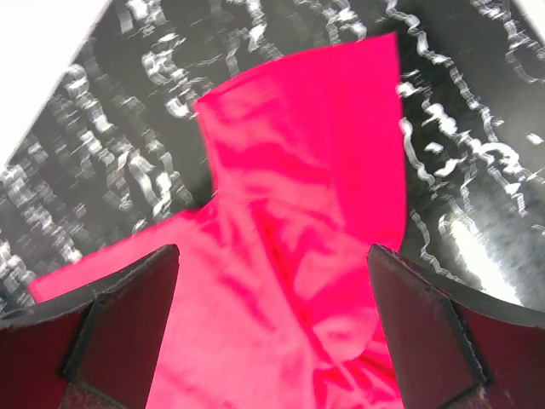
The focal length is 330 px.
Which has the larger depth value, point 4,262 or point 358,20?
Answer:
That would be point 4,262.
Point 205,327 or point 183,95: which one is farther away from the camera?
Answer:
I'd go with point 205,327.
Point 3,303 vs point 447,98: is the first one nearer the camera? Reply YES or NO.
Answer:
NO
